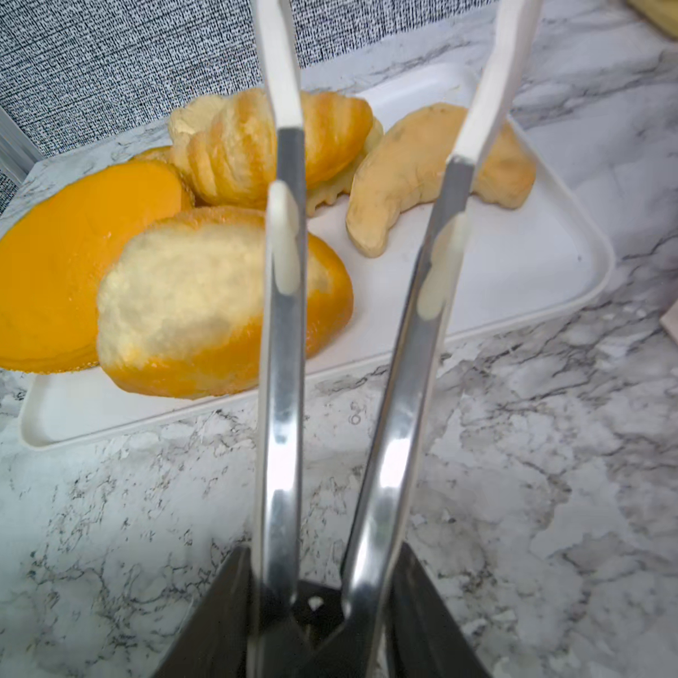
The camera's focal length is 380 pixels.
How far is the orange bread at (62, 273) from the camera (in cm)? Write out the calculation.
Actual size: about 14.8 cm
Edge pixels: (6, 368), (130, 161)
Size in the image = sqrt((130 - 6)^2 + (368 - 161)^2) = 241 px
Distance from the camera = focal length * actual size / size in the image = 380 * 14.8 / 241 = 23.3 cm
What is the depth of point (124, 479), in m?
0.226
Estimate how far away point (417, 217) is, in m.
0.265
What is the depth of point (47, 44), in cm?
45.9
